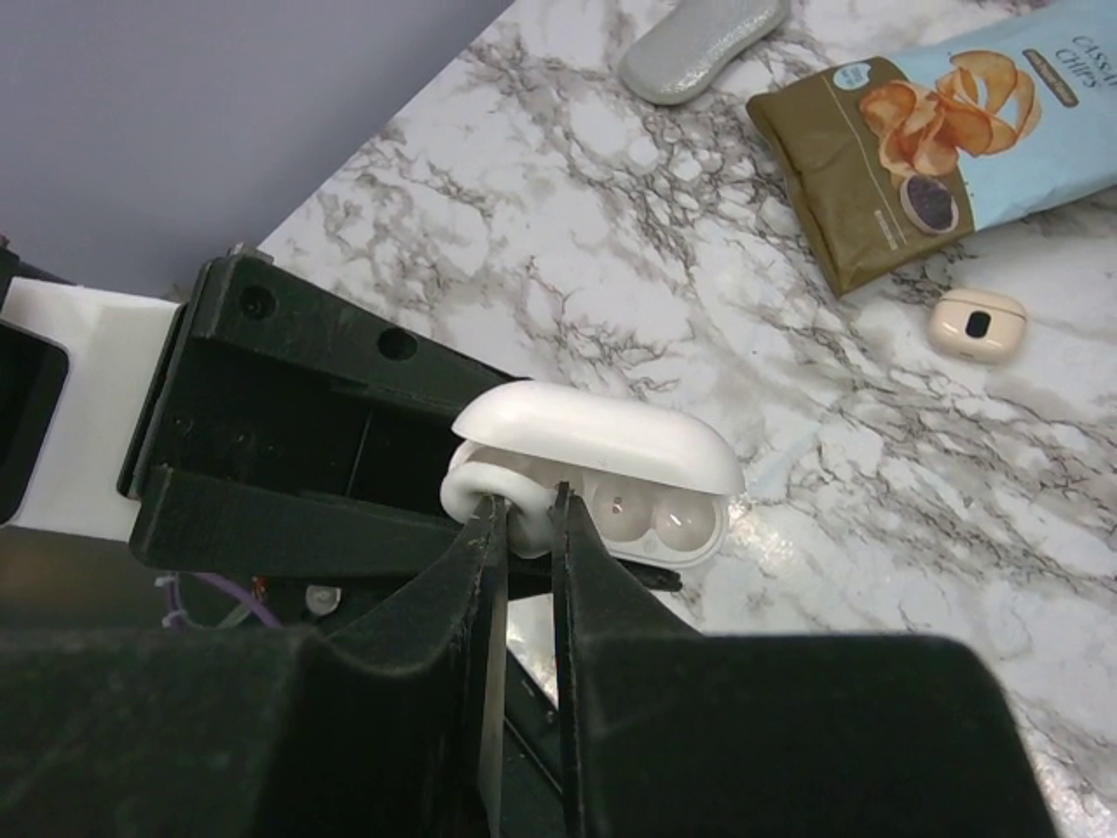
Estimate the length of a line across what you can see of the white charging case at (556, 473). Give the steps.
True span ≈ 6.4 cm
Edges: (455, 453), (726, 507)
Apparent span = √((726 − 455)² + (507 − 453)²) = 276 px
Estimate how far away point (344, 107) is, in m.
0.677
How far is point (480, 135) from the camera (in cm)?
64.1
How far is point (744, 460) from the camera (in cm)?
46.7
